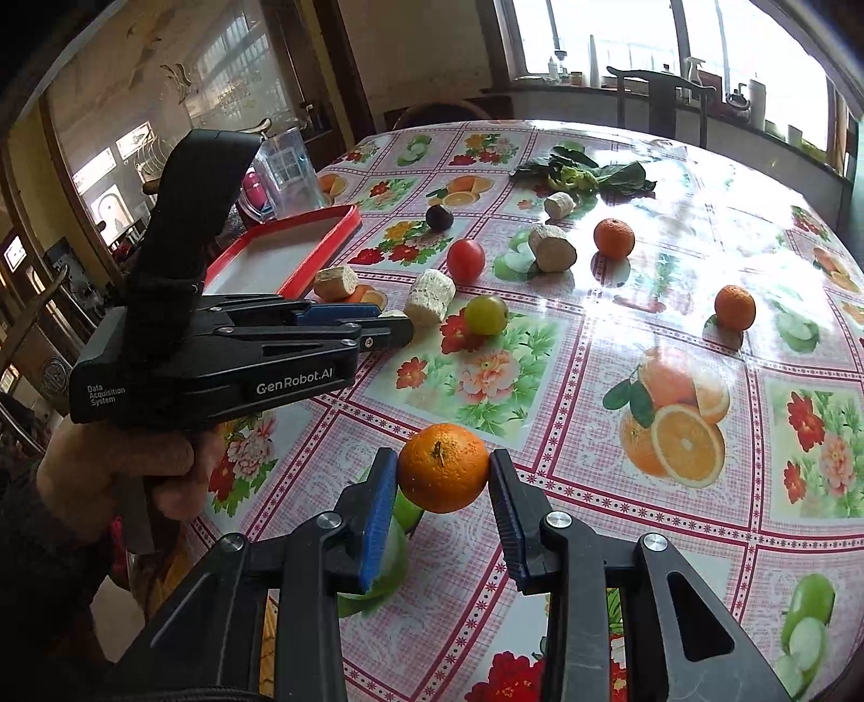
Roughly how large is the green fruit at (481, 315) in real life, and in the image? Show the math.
Real size ~ 2.7 cm
Opposite edges: (464, 315), (507, 315)
Size in the image = 507 - 464 = 43 px
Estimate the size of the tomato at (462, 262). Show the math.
Real size ~ 2.9 cm
Opposite edges: (446, 262), (485, 262)
Size in the image = 485 - 446 = 39 px
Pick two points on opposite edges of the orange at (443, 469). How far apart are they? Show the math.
Real size ~ 3.3 cm
Opposite edges: (443, 423), (443, 513)
Size in the image = 513 - 423 = 90 px
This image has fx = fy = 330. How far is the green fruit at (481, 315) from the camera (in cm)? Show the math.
Depth = focal length * real size / size in the image = 330 * 2.7 / 43 = 20.7 cm
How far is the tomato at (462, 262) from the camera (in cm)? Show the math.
Depth = focal length * real size / size in the image = 330 * 2.9 / 39 = 24.5 cm
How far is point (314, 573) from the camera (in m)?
0.06
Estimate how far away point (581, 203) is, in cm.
30.6
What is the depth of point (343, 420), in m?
0.19
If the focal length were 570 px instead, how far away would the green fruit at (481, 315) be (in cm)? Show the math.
Depth = focal length * real size / size in the image = 570 * 2.7 / 43 = 35.8 cm
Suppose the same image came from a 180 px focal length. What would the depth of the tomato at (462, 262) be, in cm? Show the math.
Depth = focal length * real size / size in the image = 180 * 2.9 / 39 = 13.4 cm
